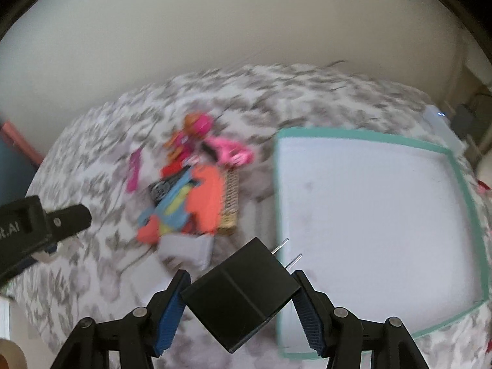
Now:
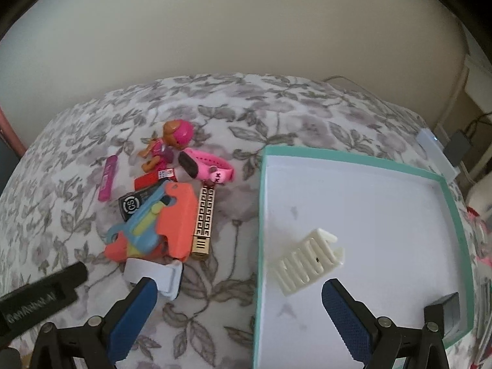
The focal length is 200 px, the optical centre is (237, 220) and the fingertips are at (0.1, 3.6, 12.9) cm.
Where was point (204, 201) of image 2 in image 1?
[227, 182]
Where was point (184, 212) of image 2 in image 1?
[210, 192]
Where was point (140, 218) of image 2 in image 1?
[170, 200]
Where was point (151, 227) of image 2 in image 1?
[182, 206]
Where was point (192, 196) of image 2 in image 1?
[216, 177]
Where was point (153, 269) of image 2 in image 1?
[185, 243]
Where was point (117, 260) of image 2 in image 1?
[149, 242]
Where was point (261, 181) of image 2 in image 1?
[277, 162]
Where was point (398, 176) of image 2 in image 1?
[407, 150]
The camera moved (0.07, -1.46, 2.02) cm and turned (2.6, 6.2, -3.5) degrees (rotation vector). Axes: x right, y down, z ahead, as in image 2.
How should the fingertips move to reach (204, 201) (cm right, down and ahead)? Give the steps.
Same point in image 1: (227, 182)
Lens distortion: too large to triangulate
Depth ≈ 19.0 cm
Right of the camera = (x − centre x) × depth / focal length = (204 − 237) × 19.0 / 200 = -3.1 cm
Down from the camera = (y − centre y) × depth / focal length = (201 − 220) × 19.0 / 200 = -1.8 cm
Offset = (right, down, depth) − fingertips = (-3.1, -1.8, 19.0) − (0.1, 3.6, 12.9) = (-3.2, -5.4, 6.1) cm
Is that point where the fingertips would close? no
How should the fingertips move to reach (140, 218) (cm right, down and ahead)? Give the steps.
Same point in image 1: (170, 200)
Lens distortion: too large to triangulate
Depth ≈ 16.6 cm
Right of the camera ≈ -8.8 cm
Down from the camera ≈ -0.2 cm
Offset = (right, down, depth) − fingertips = (-8.8, -0.2, 16.6) − (0.1, 3.6, 12.9) = (-8.9, -3.8, 3.7) cm
Is that point where the fingertips would close? no
